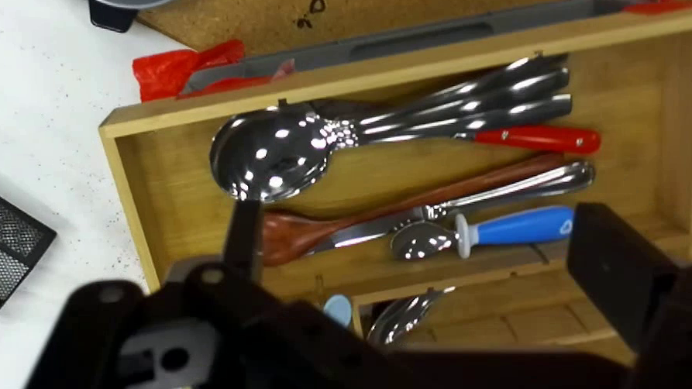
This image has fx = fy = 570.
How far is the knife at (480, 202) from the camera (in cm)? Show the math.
Physical size ≈ 19.8 cm
Opposite edges: (310, 251), (593, 170)
Size in pixels = √((593 − 310)² + (251 − 170)²) = 294 px
Depth = focal length × physical size ÷ size in pixels = 570 × 19.8 ÷ 294 = 38.4 cm
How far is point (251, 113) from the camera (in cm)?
33.0
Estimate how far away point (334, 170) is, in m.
0.377
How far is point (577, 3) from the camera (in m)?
0.449
